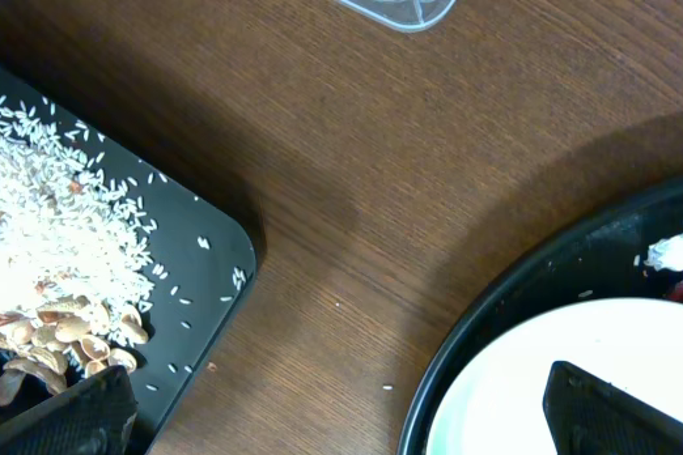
- Give the horizontal offset in the image from the fingertips to the white plate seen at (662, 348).
- 16.5 centimeters to the right.
- Along the direction of approach, how far does the white plate lie ahead of the tips?
- 9.8 centimeters.
